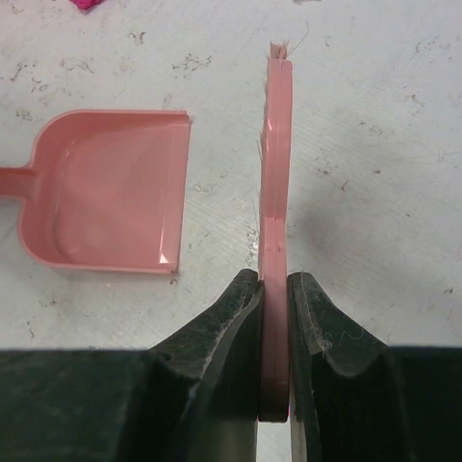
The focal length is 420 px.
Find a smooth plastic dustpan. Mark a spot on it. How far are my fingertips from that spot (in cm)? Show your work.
Where the fingertips would meet: at (274, 281), depth ~ 14.9 cm
Smooth plastic dustpan: at (97, 187), depth ~ 36.6 cm
Forward = object depth - fingertip depth = 36.6 - 14.9 = 21.7 cm
Right of the fingertips ~ -16.0 cm
Down from the fingertips ~ -5.6 cm
Distance = sqrt(forward**2 + right**2 + down**2) = sqrt(21.7**2 + (-16.0)**2 + (-5.6)**2) = 27.5 cm
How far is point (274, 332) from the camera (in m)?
0.121
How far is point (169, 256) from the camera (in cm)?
33.9
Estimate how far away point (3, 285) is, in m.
0.355
